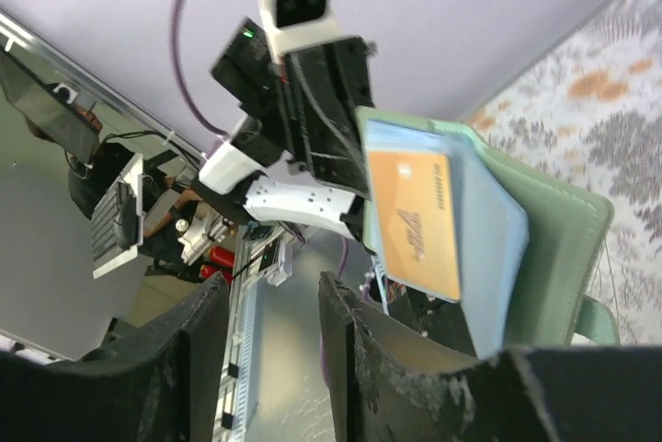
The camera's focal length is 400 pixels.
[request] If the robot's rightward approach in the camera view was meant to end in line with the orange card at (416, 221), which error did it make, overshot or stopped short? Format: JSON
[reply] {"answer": "stopped short"}
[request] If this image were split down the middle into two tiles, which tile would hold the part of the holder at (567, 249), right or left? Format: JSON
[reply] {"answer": "right"}
